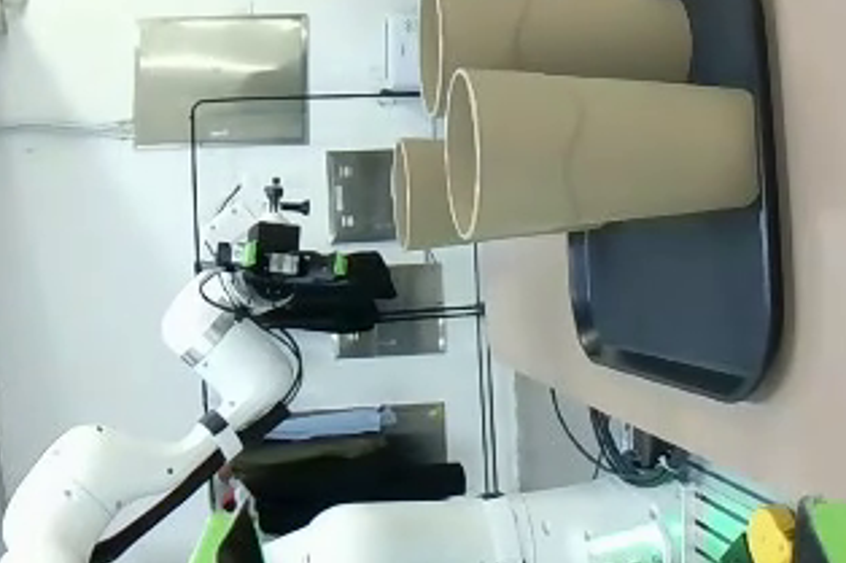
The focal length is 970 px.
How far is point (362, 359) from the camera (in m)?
4.250
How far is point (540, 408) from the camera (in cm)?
405.6
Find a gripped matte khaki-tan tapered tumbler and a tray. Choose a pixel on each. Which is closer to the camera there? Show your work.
Gripped matte khaki-tan tapered tumbler: at (548, 154), depth ≈ 45.7 cm
Tray: at (680, 297), depth ≈ 61.9 cm
Depths: 45.7 < 61.9
Answer: gripped matte khaki-tan tapered tumbler
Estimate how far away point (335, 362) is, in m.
4.219
